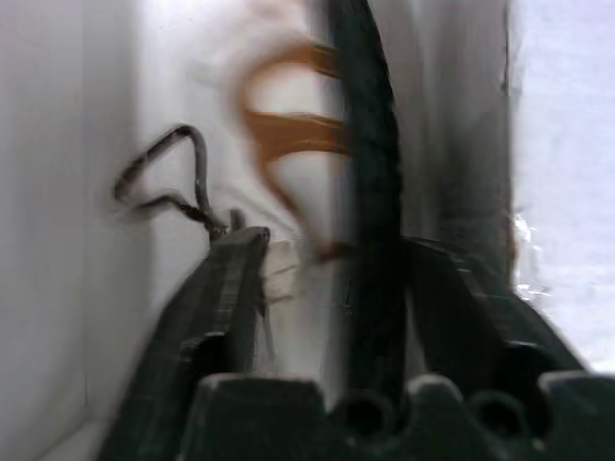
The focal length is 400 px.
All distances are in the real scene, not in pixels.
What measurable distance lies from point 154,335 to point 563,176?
0.281ft

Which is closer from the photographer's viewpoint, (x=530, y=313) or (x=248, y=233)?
(x=530, y=313)

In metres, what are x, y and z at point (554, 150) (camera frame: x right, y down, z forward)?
(0.052, -0.017, 0.083)

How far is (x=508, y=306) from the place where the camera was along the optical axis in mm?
69

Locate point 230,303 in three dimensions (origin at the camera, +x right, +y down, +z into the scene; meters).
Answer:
(-0.013, 0.012, 0.069)

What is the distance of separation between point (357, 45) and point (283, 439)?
0.309ft

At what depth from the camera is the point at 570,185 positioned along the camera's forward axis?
8.3cm

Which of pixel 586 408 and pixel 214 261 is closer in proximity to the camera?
pixel 586 408

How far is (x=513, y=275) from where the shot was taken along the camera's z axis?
86 mm

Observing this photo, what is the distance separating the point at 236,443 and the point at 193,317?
0.022 metres

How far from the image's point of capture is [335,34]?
108mm

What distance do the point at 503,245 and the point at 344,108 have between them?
0.170 feet

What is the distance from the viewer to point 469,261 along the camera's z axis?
79mm

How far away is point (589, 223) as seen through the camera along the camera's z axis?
8.4 centimetres

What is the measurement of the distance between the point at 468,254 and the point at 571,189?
0.026 meters

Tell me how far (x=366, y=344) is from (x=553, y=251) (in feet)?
0.151

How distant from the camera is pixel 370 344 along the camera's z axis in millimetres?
97

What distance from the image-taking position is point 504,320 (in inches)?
2.63

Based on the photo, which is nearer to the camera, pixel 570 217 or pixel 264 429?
pixel 264 429

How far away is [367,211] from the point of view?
3.97 inches

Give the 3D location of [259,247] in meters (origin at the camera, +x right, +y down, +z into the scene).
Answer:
(-0.011, 0.004, 0.093)
